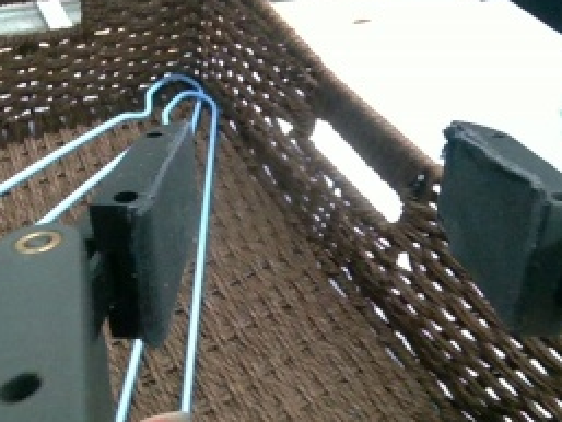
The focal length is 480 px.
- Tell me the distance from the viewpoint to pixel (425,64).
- 51.4 cm
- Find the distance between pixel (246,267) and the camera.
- 29.6 cm
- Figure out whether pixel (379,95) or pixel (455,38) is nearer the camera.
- pixel (379,95)
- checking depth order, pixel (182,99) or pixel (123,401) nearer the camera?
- pixel (123,401)
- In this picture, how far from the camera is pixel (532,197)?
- 8.2 cm
